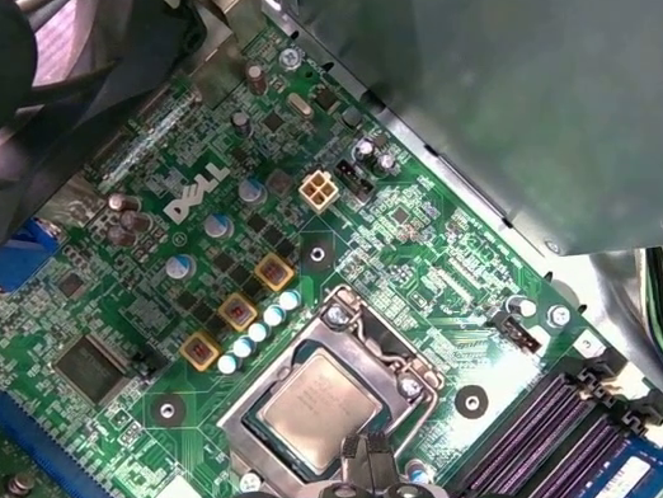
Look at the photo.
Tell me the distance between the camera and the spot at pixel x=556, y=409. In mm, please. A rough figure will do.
The camera depth at the spot at pixel x=556, y=409 is 170 millimetres.
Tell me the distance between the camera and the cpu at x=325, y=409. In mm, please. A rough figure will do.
The camera depth at the cpu at x=325, y=409 is 169 millimetres.
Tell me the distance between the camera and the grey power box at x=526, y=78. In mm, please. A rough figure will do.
The camera depth at the grey power box at x=526, y=78 is 112 millimetres.
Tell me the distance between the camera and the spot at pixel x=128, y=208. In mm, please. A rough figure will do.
The camera depth at the spot at pixel x=128, y=208 is 172 millimetres.
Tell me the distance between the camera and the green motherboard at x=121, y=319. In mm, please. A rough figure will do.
The camera depth at the green motherboard at x=121, y=319 is 176 millimetres.
